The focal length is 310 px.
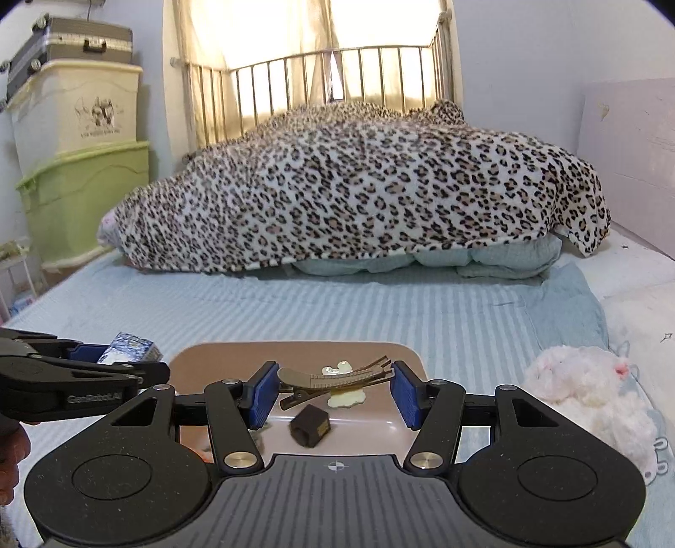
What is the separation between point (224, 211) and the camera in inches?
29.67

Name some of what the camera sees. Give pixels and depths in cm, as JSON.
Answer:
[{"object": "light blue striped bedspread", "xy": [295, 303], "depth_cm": 67.5}, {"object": "small dark brown block", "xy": [311, 425], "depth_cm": 34.9}, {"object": "pale flower", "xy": [347, 399], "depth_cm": 13.7}, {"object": "white plush toy", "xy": [591, 384], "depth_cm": 23.5}, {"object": "leopard-print blanket", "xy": [359, 185], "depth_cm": 64.9}]

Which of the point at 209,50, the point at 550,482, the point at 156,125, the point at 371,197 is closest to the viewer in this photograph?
the point at 550,482

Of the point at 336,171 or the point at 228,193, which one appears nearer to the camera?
the point at 336,171

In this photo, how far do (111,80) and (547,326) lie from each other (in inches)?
70.95

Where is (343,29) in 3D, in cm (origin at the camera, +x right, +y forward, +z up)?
(4.6, 142.5, 164.3)

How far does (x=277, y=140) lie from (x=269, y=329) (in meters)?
0.54

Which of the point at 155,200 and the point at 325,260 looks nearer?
the point at 325,260

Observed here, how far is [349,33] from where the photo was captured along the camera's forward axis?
143.6 centimetres

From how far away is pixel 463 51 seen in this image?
90.8 centimetres

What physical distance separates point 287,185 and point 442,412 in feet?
2.26

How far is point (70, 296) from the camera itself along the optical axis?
0.76m

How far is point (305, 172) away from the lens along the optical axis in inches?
26.70

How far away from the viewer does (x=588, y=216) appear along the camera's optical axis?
54.8 cm

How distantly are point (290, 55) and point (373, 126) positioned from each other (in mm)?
1433

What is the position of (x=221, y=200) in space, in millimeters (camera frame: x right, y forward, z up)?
(-301, 764, 251)

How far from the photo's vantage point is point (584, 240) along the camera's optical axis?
571 millimetres

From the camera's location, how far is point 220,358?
37.8 cm
